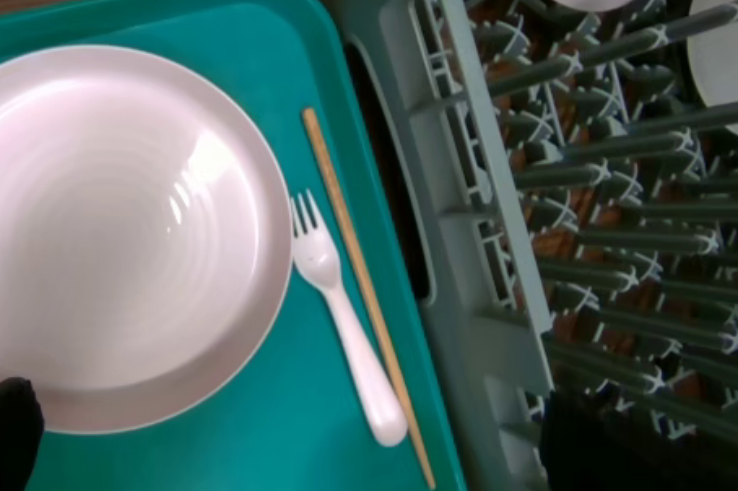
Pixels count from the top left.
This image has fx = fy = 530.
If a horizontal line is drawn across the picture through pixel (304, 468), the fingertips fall above it.
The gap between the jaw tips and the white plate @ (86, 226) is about 20 cm.
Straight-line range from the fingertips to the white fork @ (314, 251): 20 cm.
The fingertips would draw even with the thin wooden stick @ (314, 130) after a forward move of 21 cm.
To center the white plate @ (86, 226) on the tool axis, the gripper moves 10 cm left and 5 cm down.
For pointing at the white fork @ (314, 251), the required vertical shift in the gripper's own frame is down.
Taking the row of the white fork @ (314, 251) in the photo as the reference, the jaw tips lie below it.
